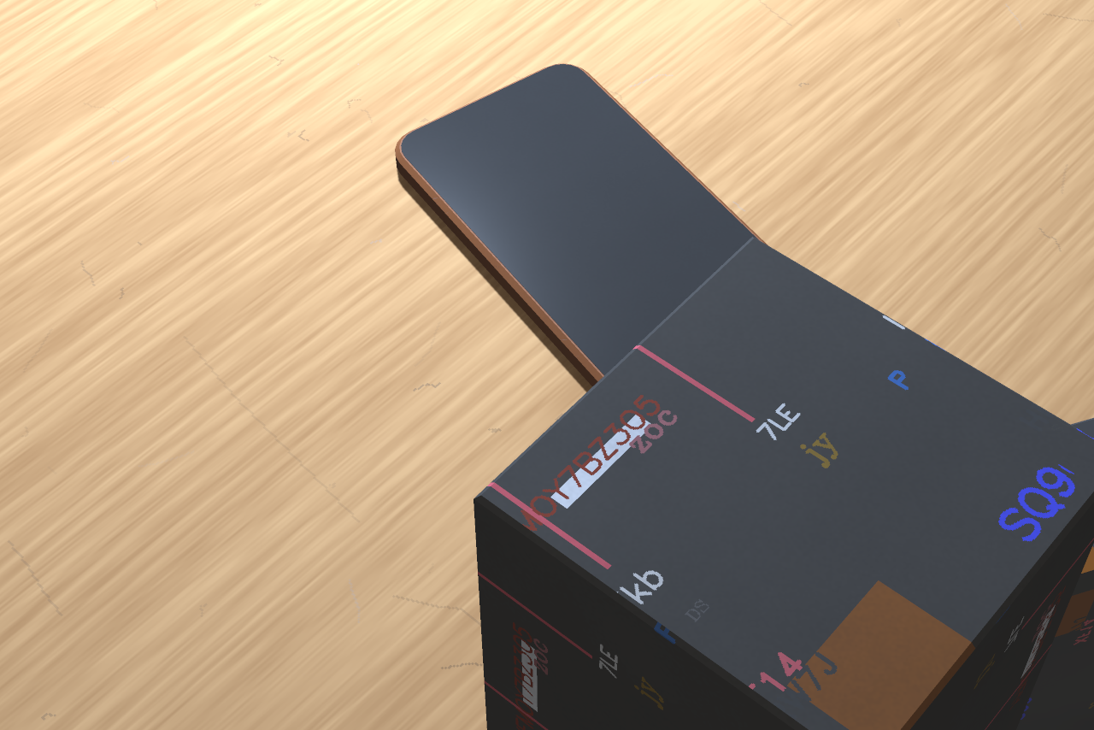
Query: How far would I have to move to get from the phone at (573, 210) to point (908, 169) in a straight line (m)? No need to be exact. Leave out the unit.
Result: 0.11
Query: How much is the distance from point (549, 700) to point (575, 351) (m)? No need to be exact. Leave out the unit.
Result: 0.24
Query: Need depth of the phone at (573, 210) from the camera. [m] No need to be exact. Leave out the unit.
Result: 0.56
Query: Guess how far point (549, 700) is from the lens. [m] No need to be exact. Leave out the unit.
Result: 0.29
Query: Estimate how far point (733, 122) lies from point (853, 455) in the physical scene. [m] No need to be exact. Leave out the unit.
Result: 0.34
